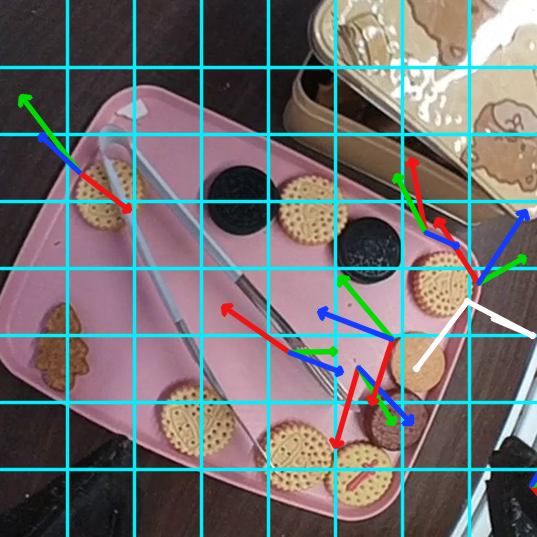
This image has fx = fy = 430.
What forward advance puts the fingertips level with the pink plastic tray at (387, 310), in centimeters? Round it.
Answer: Close to 19 cm.
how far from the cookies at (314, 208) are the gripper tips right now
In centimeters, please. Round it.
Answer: The gap is 21 cm.
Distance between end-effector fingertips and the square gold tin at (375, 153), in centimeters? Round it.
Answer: It measures 22 cm.
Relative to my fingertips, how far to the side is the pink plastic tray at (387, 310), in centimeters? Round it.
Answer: 5 cm to the right, roughly.
